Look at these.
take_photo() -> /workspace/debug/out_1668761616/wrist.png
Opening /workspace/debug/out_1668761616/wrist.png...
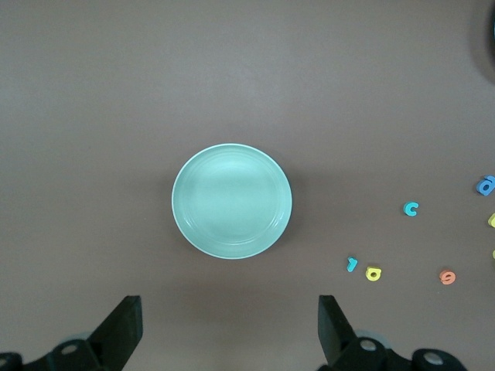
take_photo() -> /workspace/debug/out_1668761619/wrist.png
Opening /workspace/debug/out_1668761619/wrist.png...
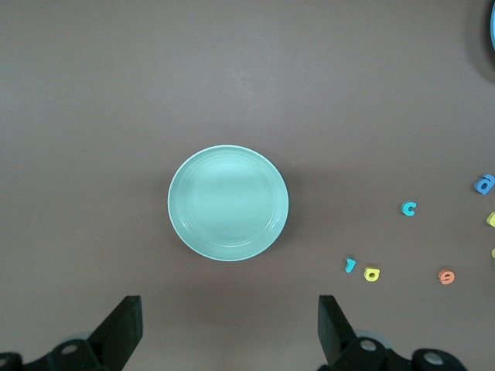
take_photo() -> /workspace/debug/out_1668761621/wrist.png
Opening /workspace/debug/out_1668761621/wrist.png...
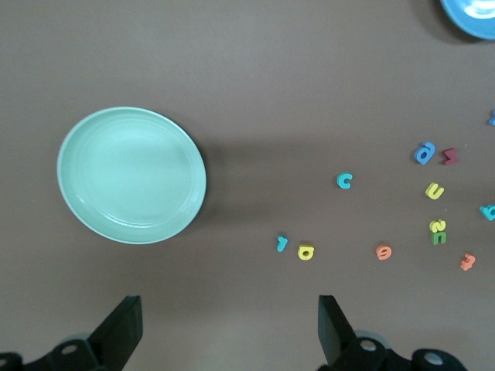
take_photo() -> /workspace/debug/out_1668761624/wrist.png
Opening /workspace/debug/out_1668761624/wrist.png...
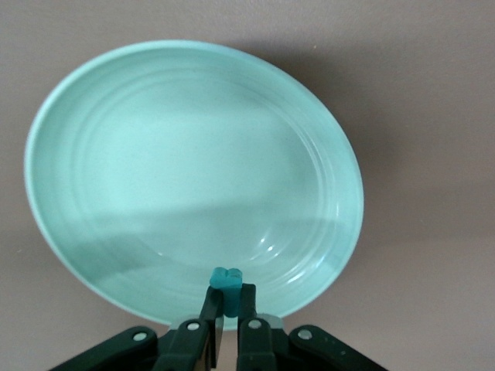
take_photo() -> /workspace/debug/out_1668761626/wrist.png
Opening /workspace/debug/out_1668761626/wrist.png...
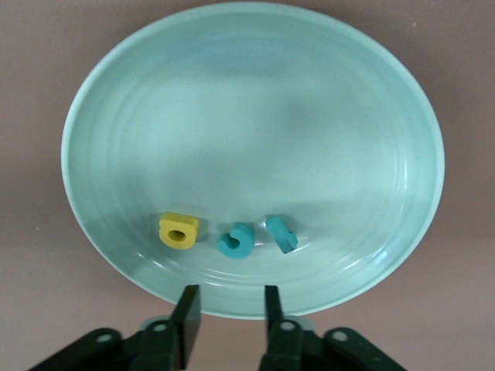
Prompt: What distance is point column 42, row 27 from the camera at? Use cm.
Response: 13.7 centimetres

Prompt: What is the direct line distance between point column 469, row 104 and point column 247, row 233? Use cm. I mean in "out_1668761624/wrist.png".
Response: 15.2 centimetres

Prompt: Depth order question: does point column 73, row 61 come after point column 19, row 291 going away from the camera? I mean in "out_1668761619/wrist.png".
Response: no

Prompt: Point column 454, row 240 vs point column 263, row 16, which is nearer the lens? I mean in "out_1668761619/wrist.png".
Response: point column 263, row 16

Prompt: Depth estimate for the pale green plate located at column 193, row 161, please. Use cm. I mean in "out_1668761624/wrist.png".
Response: 18.3 centimetres

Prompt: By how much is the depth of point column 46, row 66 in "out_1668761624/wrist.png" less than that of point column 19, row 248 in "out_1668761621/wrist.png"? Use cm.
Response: 28.7 centimetres

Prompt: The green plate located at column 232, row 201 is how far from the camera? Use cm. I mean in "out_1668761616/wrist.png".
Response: 51.5 centimetres

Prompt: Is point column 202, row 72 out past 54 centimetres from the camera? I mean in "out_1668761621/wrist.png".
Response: no

